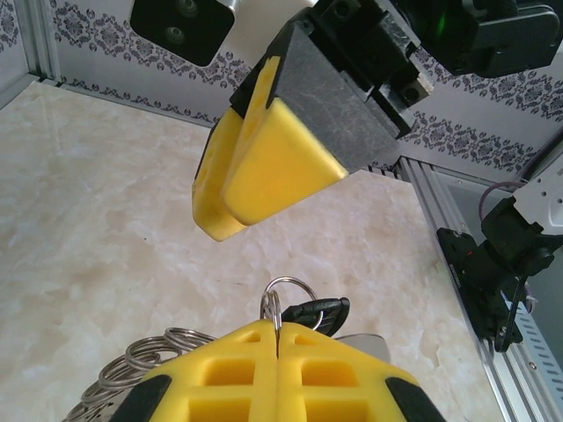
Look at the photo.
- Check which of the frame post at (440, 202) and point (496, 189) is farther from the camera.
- Point (496, 189)
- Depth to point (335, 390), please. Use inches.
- Roughly 2.4 in
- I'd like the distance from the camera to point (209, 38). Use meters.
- Roughly 0.164 m
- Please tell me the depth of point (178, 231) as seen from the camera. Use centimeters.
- Roughly 44.3 cm
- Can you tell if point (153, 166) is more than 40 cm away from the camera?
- Yes
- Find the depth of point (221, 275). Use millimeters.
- Roughly 416 mm
